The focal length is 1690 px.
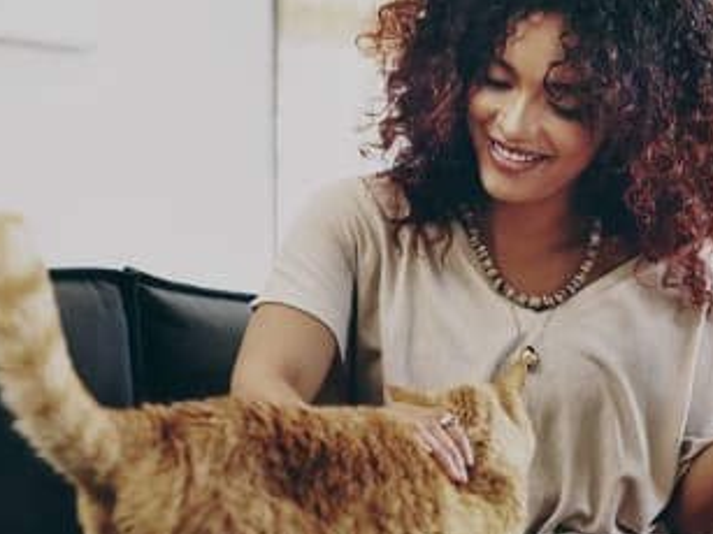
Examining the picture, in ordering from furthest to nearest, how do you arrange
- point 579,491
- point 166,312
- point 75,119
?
point 75,119, point 166,312, point 579,491

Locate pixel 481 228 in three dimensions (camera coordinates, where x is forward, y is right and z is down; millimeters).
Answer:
(1790, 133, -41)

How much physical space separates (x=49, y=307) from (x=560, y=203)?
77 cm

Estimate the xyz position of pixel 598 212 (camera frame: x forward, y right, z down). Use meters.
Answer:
(1.82, 0.26, -0.06)

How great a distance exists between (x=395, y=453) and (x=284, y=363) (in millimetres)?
361

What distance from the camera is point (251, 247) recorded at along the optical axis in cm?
278

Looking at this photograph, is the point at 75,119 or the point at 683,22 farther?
the point at 75,119

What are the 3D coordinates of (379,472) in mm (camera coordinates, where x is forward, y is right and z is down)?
(1303, 18, 159)

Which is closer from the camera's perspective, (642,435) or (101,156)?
(642,435)

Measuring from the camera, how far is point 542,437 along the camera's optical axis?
168 cm

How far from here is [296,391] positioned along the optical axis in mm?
1668

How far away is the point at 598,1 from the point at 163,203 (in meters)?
1.10

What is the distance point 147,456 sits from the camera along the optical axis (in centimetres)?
123

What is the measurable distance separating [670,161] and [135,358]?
670 mm

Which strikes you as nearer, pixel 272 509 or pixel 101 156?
pixel 272 509

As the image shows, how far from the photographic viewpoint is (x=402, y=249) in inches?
69.3

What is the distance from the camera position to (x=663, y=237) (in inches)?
69.6

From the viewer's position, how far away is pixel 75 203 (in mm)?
2581

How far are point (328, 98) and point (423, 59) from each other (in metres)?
1.30

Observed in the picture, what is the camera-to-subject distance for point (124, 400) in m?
1.95

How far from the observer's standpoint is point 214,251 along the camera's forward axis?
274cm

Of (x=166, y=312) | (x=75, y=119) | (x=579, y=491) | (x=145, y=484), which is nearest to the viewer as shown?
(x=145, y=484)

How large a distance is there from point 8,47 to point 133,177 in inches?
10.8
